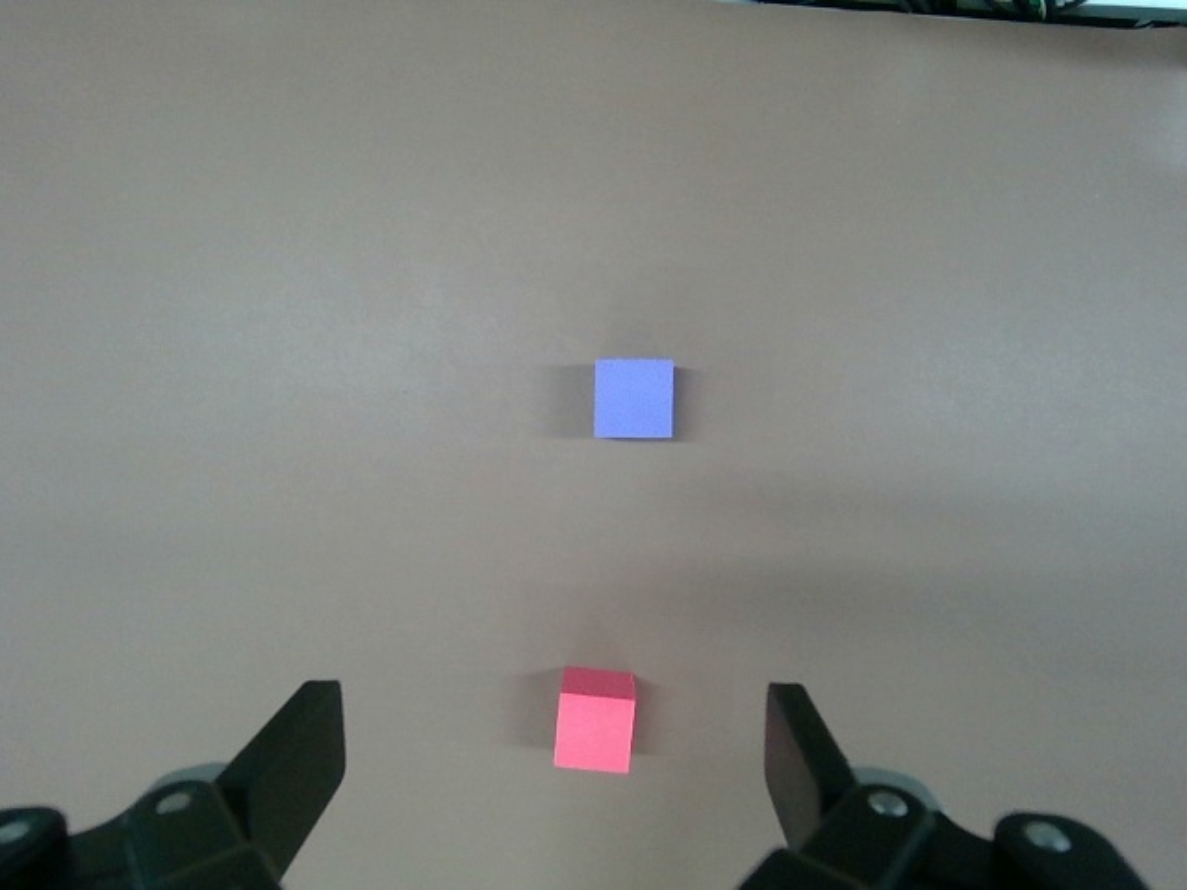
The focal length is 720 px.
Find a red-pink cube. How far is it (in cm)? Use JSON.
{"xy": [598, 724], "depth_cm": 57.0}
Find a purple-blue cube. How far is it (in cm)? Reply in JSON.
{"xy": [631, 401], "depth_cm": 55.5}
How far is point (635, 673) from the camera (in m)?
0.629
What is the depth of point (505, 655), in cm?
62.9
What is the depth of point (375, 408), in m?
0.616
